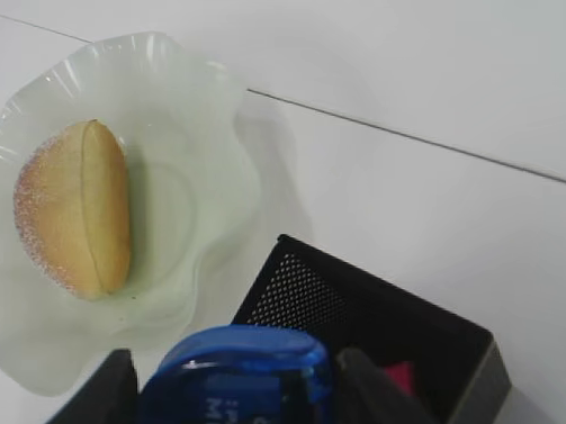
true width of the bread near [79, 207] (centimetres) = 7
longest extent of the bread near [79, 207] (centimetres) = 11
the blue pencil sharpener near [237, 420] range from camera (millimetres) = 102
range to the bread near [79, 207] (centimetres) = 31
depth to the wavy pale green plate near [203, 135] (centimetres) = 34
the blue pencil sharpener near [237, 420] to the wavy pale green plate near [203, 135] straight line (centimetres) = 26
